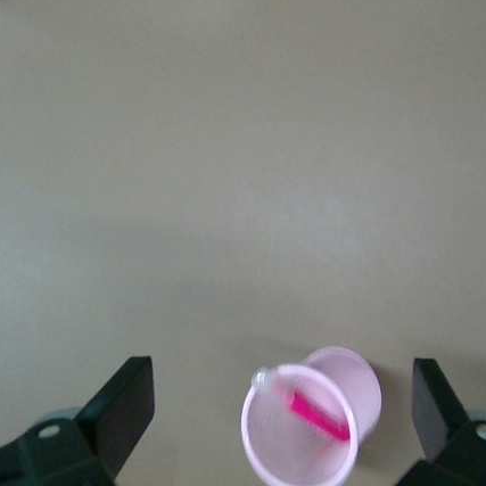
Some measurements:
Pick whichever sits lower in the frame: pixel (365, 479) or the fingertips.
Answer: pixel (365, 479)
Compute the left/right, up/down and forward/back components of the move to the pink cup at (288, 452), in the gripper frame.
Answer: left by 0.8 cm / down by 14.4 cm / forward by 17.9 cm
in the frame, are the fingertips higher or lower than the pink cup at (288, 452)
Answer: higher
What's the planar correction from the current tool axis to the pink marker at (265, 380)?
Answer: left by 2.4 cm / down by 7.7 cm
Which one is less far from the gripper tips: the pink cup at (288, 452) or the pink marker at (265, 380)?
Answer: the pink marker
